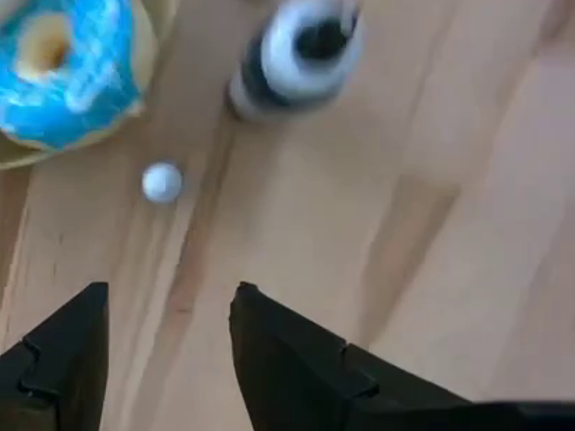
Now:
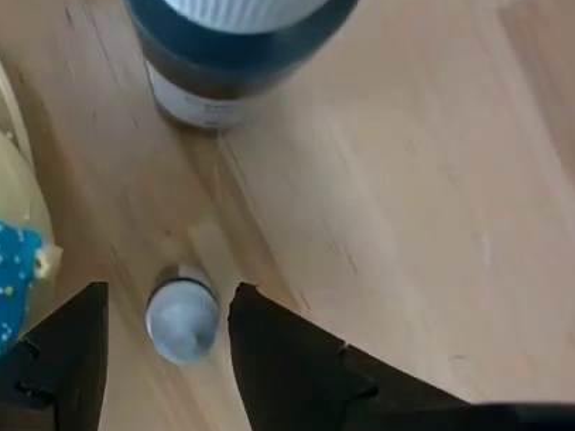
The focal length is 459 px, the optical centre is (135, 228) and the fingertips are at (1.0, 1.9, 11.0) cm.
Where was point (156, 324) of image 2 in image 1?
[148, 178]
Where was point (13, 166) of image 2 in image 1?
[150, 55]
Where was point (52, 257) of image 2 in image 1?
[138, 108]
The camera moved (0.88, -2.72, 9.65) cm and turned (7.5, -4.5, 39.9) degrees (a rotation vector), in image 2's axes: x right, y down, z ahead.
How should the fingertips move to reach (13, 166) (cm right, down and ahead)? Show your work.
Same point in image 1: (150, 55)
Lens distortion: small
With the camera's turn undone = (150, 55) rotated by (-7.5, 4.5, -39.9) degrees = (92, 134)
Parallax in x = 92 - 13 = 79 px
Pixels from centre = 92 - 135 = -43 px
Depth = (focal length · move right - pixels from centre · move ahead) / parallax = (459 · 0.88 - (-43) · 9.65) / 79 = (403.92 - (-414.95)) / 79 = 818.87 / 79 = 10.4 cm
Right of the camera = (x - centre x) · depth / focal length = (13 - 135) · 10.4 / 459 = -2.8 cm
Down from the camera = (y - centre y) · depth / focal length = (166 - 228) · 10.4 / 459 = -1.4 cm
From the fingertips = (right, down, depth) - fingertips = (-2.8, -1.4, 10.4) - (1.0, 1.9, 11.0) = (-3.8, -3.3, -0.6) cm
Would the fingertips close on that exact spot? no
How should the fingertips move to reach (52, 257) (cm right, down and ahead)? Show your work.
Same point in image 1: (138, 108)
Lens distortion: small
With the camera's turn undone = (138, 108) rotated by (-7.5, 4.5, -39.9) degrees = (115, 179)
Parallax in y = 179 - 257 = -78 px
Pixels from centre = 179 - 228 = -49 px
Depth = (focal length · move down - pixels from centre · move ahead) / parallax = (459 · (-2.72) - (-49) · 9.65) / (-78) = (-1248.48 - (-472.85)) / (-78) = -775.63 / (-78) = 9.9 cm
Right of the camera = (x - centre x) · depth / focal length = (52 - 135) · 9.9 / 459 = -1.8 cm
Down from the camera = (y - centre y) · depth / focal length = (257 - 228) · 9.9 / 459 = 0.6 cm
From the fingertips = (right, down, depth) - fingertips = (-1.8, 0.6, 9.9) - (1.0, 1.9, 11.0) = (-2.8, -1.3, -1.1) cm
Would the fingertips close on that exact spot? maybe
